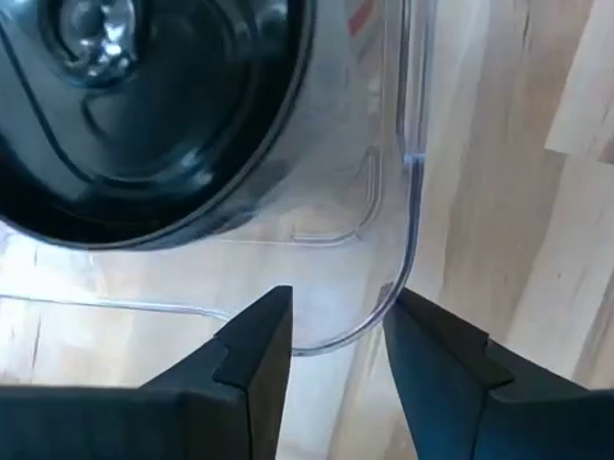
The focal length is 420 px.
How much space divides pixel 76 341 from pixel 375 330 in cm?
17.4

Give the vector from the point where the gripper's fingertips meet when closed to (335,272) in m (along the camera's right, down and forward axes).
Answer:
(0.004, 0.001, 0.096)

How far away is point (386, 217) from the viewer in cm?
19.8

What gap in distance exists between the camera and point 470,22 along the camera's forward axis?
7.08 inches

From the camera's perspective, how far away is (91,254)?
0.231 meters

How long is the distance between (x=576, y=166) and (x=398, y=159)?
0.076 m

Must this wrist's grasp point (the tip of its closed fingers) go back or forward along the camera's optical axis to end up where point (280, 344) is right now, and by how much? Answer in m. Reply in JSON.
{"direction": "back", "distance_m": 0.025}

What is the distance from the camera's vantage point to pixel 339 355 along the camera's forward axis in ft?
0.694

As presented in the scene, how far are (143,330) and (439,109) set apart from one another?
0.193 metres

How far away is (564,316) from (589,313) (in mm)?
10

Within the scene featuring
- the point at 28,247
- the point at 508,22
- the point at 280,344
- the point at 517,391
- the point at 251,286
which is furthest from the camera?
the point at 28,247

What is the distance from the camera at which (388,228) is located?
19.8 centimetres

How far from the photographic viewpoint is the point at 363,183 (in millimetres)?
198

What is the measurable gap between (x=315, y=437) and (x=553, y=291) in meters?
0.140

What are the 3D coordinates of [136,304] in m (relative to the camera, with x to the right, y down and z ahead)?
(-0.096, 0.042, 0.230)

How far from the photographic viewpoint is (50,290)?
0.240 metres

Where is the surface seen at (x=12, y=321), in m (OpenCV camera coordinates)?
(-0.179, 0.055, 0.248)

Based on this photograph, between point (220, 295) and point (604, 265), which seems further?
point (220, 295)

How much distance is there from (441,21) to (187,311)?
19.0 centimetres

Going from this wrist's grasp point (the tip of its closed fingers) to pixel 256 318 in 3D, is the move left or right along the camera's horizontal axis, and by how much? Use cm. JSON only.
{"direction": "left", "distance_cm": 2.0}

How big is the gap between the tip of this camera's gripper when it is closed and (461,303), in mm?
109

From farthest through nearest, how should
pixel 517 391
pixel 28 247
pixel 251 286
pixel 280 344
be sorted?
pixel 28 247 → pixel 251 286 → pixel 280 344 → pixel 517 391

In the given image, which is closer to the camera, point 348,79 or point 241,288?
point 348,79

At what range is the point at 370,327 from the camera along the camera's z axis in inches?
8.12

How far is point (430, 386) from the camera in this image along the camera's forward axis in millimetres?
77

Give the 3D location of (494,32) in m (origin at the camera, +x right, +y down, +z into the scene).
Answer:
(0.081, -0.086, 0.179)

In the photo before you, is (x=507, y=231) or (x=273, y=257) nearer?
(x=507, y=231)
